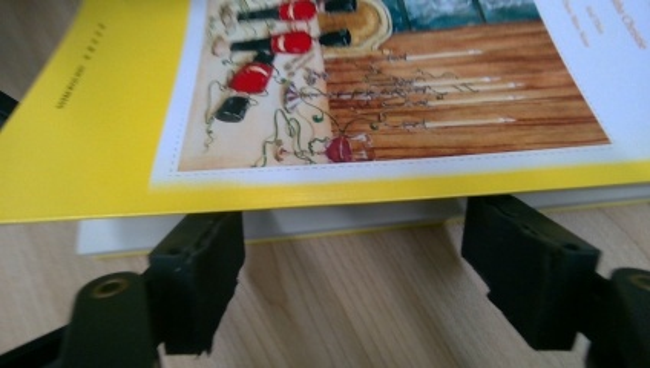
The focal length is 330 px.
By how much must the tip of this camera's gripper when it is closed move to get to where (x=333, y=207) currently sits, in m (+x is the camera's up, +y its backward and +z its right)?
(-0.002, 0.000, -0.006)

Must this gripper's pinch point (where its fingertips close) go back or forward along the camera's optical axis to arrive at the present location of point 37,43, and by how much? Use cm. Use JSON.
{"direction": "forward", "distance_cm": 2.5}

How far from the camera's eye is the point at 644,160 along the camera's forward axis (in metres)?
0.093

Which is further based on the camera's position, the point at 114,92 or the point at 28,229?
the point at 28,229

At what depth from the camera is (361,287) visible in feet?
0.354

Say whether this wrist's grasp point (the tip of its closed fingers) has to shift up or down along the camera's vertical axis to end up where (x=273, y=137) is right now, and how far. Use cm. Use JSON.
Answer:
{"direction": "up", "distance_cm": 2.1}

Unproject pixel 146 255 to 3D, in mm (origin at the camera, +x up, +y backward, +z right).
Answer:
(-22, -100, -54)

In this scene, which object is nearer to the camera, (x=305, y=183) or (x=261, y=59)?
(x=305, y=183)

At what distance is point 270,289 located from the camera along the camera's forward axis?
0.109 m

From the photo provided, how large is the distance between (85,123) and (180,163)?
32mm

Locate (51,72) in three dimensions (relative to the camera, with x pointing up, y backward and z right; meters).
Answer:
(0.033, -0.100, -0.082)

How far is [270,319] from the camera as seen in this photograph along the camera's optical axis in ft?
0.349

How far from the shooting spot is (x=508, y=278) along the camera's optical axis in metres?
0.073

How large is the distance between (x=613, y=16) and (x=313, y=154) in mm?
120

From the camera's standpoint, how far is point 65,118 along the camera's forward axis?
0.091 m

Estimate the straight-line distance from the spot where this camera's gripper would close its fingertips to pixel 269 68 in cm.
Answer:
5.4

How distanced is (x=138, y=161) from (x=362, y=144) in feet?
0.200

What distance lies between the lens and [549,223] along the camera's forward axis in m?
0.068

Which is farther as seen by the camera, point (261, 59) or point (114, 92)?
point (261, 59)

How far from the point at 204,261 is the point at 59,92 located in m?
0.074

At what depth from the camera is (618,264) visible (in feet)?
0.350

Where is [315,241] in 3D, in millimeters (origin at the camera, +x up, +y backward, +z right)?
(-19, -112, -3)

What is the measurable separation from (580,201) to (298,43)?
11.1 centimetres

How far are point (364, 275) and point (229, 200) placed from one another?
5.3cm

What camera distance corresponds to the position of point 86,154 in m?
0.086
